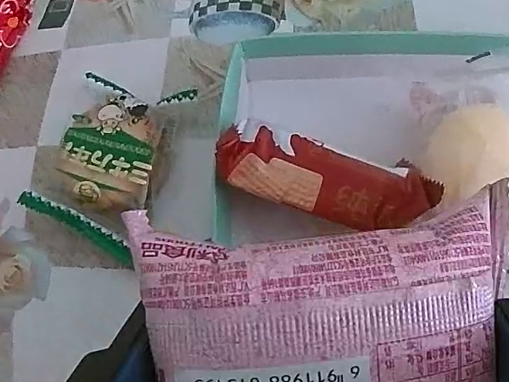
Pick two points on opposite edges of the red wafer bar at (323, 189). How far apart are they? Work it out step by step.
Actual span ≈ 2.3 cm
Endpoints: (316, 216), (335, 150)
Span in pixels = √((335 − 316)² + (216 − 150)²) = 69 px
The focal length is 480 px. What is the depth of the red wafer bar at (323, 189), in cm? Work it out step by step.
Depth = focal length × actual span / span in pixels = 480 × 2.3 / 69 = 16.0 cm
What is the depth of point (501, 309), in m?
0.099
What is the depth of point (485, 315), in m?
0.098
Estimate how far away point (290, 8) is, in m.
0.244
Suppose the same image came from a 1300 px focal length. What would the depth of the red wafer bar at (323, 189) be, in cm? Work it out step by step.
Depth = focal length × actual span / span in pixels = 1300 × 2.3 / 69 = 43.3 cm
